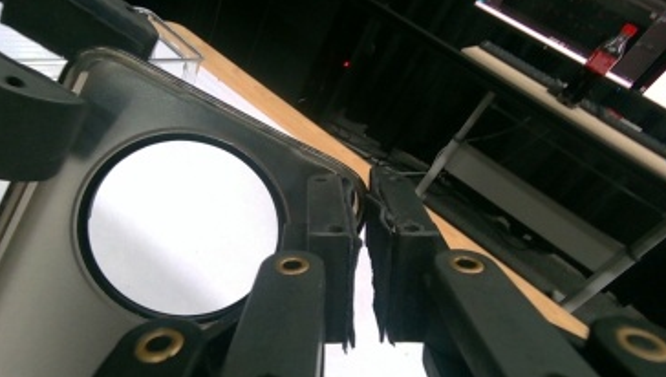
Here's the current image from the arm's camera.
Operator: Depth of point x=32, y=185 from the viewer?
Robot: Point x=32, y=185 sits 0.08 m from the camera.
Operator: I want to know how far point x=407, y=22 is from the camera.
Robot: The camera depth at point x=407, y=22 is 1.06 m.
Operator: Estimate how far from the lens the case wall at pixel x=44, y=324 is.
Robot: Judging by eye, the case wall at pixel x=44, y=324 is 0.08 m from the camera.
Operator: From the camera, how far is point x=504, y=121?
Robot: Measured from the camera, point x=504, y=121 is 1.74 m away.
